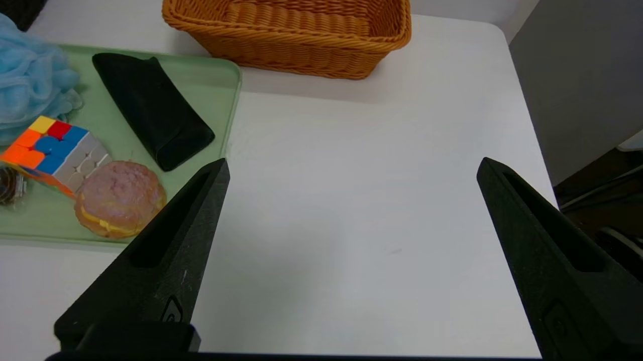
Q: Which image half, left or right, should the arm drop a lid in so it shares a side with the black pouch?
A: left
Q: Cutting a strip off one side of this photo to lose the black pouch but keep the multicoloured puzzle cube at pixel [57, 153], which side should I cut, left or right?
A: right
Q: Drag the multicoloured puzzle cube at pixel [57, 153] horizontally toward the nearest side edge of the frame. Which of its sides is at the front, left or right?
A: left
Q: Suppose a robot drags the green tray at pixel [206, 76] a little to the left. Relative to the image, is that toward the centre or away from the centre?
A: away from the centre
